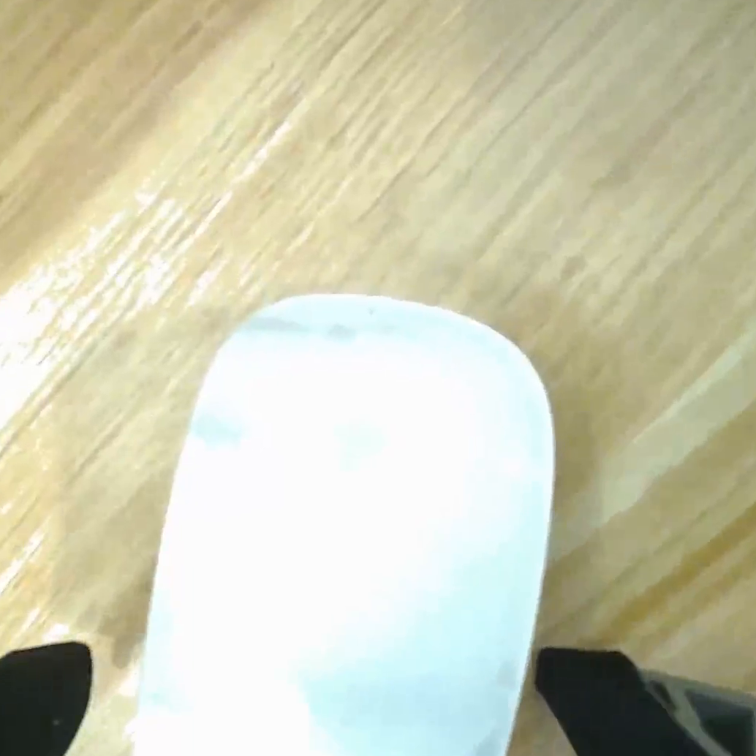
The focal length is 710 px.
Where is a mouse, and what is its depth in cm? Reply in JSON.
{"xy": [349, 615], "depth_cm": 10.6}
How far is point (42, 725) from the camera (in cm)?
9.8
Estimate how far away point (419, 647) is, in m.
0.104
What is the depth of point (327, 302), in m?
0.116
